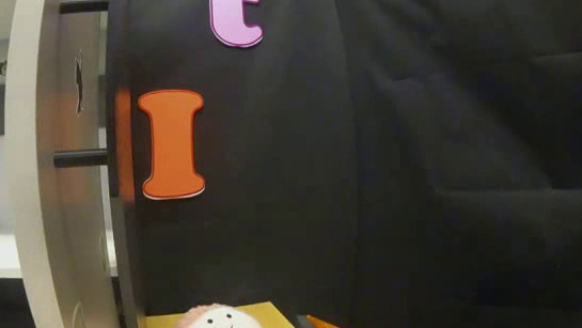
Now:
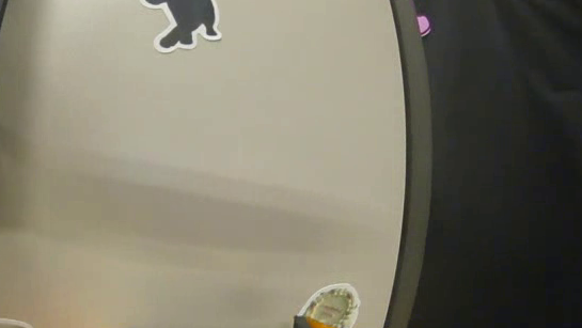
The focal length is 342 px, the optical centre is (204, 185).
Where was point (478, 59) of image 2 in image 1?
[311, 60]
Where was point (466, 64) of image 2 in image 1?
[296, 67]
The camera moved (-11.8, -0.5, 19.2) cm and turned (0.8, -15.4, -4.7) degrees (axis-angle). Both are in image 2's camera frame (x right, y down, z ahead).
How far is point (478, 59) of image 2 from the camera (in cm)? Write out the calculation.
Match in image 1: (311, 60)
Lens distortion: too large to triangulate
Estimated depth ≈ 59.9 cm
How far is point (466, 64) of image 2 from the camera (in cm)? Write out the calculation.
Match in image 1: (296, 67)
Lens distortion: too large to triangulate
Estimated depth ≈ 60.4 cm
